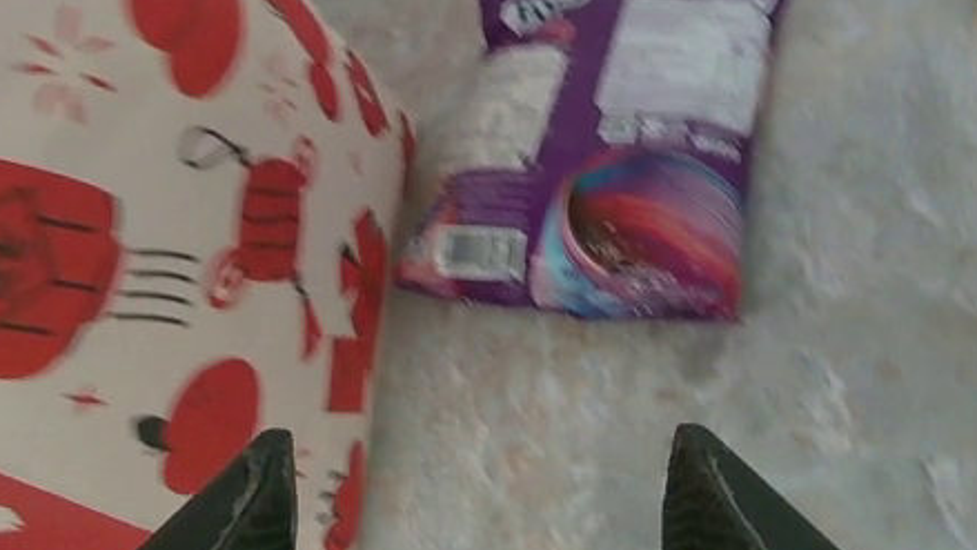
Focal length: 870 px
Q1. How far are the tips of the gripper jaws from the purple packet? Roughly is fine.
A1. 0.23 metres.

